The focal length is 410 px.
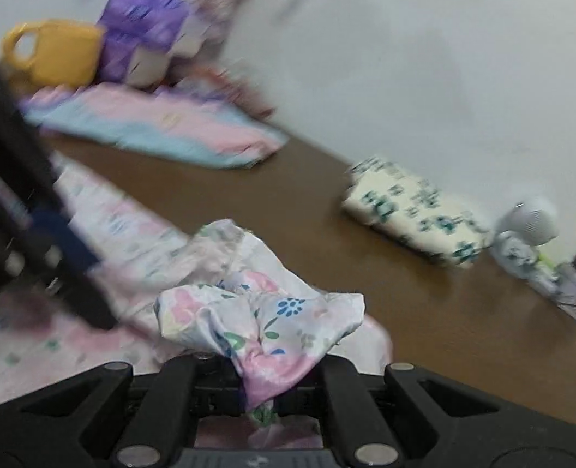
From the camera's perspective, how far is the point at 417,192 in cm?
48.0

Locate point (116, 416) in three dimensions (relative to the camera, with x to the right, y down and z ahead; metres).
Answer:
(-0.034, 0.037, 0.070)

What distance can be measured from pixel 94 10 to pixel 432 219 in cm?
84.3

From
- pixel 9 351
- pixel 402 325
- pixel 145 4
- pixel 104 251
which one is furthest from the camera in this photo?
pixel 145 4

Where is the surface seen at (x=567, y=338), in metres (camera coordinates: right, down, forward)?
(0.412, 0.149, 0.478)

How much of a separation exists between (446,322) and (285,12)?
58.8cm

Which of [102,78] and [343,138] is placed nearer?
[102,78]

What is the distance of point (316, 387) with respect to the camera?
0.304 feet

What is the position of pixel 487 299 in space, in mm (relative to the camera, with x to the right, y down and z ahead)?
(247, 79, 455)

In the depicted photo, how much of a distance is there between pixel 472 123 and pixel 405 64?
151 mm

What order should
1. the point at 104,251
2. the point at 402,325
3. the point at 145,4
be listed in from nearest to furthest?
1. the point at 104,251
2. the point at 402,325
3. the point at 145,4

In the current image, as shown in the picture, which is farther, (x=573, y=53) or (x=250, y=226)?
(x=573, y=53)

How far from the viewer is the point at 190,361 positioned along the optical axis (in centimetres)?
9.6

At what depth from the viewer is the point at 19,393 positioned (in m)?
0.13

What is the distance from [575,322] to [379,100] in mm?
520

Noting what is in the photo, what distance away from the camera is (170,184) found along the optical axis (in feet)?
1.14

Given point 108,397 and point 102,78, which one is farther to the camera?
point 102,78

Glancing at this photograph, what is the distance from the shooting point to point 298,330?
105 millimetres

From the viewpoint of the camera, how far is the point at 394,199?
1.467ft

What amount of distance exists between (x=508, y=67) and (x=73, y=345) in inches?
27.97

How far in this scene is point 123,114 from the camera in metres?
0.42

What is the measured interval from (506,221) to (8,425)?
74.3 cm

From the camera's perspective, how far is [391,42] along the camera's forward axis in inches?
24.61
